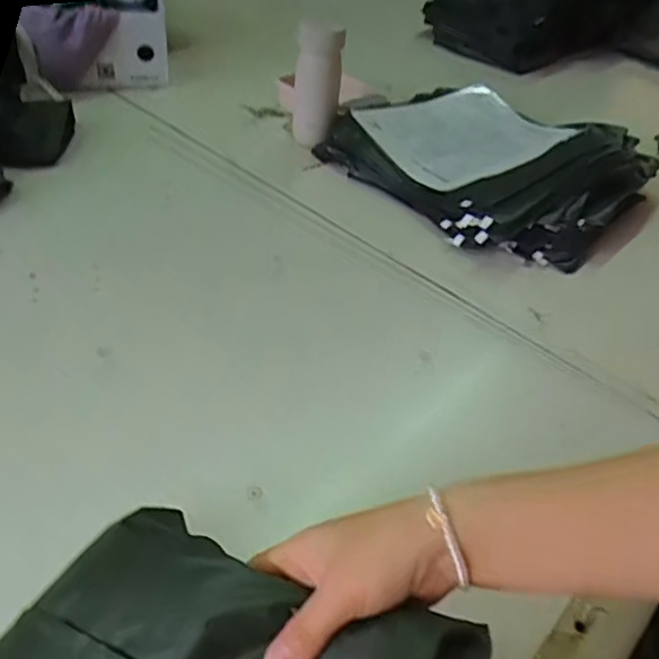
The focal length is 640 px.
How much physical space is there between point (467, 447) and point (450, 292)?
179 mm

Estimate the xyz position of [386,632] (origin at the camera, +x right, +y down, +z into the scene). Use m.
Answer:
(0.027, 0.146, 0.311)

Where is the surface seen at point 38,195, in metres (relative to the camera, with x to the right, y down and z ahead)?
(-0.373, -0.172, 0.826)

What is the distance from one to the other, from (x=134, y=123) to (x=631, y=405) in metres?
0.81

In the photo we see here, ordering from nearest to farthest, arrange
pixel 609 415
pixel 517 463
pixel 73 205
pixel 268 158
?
pixel 609 415 → pixel 517 463 → pixel 73 205 → pixel 268 158

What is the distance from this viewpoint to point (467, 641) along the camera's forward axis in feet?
1.00

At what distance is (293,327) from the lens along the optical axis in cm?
76.6

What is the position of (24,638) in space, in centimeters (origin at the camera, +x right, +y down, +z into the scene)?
(-16.5, 16.7, 34.8)

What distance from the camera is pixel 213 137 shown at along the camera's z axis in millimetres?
982

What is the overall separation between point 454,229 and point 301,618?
0.59m

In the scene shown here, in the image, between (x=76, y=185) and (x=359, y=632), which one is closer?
(x=359, y=632)

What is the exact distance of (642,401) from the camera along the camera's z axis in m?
0.64

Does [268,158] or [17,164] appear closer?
[17,164]

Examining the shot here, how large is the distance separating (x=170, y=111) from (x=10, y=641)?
835mm

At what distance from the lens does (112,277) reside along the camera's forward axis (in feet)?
2.42

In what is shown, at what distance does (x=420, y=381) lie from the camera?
2.320ft

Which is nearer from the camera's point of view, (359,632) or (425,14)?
(359,632)

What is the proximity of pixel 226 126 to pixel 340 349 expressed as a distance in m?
0.45

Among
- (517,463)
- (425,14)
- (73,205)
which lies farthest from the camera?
(425,14)

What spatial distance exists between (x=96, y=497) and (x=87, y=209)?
0.36m

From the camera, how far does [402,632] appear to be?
0.999 feet

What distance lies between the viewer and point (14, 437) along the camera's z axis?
65.5 centimetres

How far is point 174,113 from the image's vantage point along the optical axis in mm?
1005
